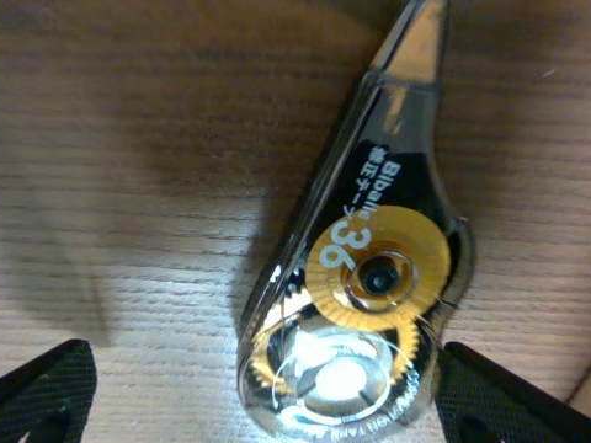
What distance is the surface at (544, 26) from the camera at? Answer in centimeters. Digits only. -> 7.4
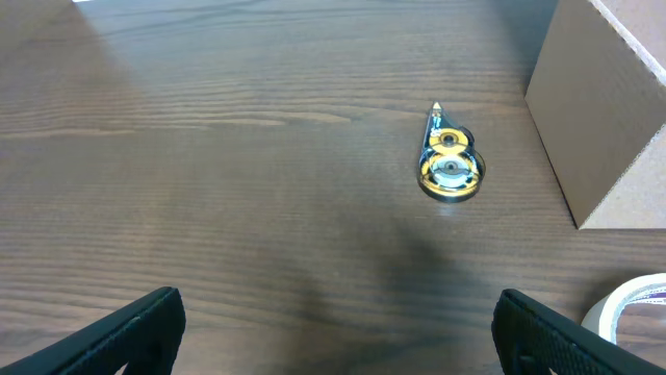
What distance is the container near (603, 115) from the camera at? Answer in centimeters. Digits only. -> 17.9
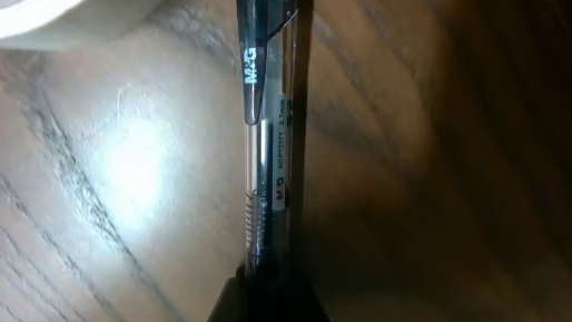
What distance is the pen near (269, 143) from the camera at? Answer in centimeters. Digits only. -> 7.9
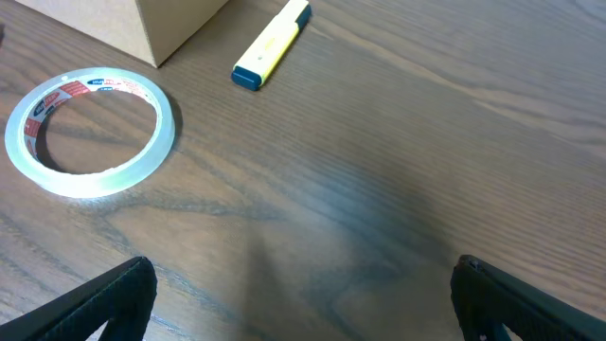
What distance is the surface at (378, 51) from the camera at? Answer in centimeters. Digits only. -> 29.1
